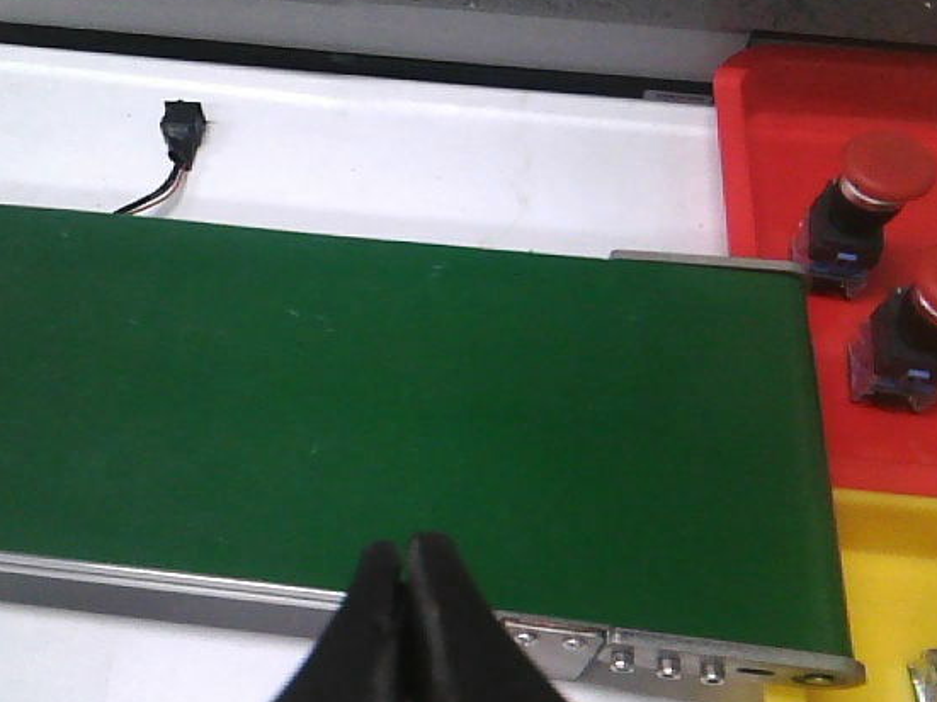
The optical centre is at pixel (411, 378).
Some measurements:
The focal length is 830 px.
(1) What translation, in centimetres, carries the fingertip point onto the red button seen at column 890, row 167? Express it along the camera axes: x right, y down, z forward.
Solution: (19.5, -11.8, 22.6)
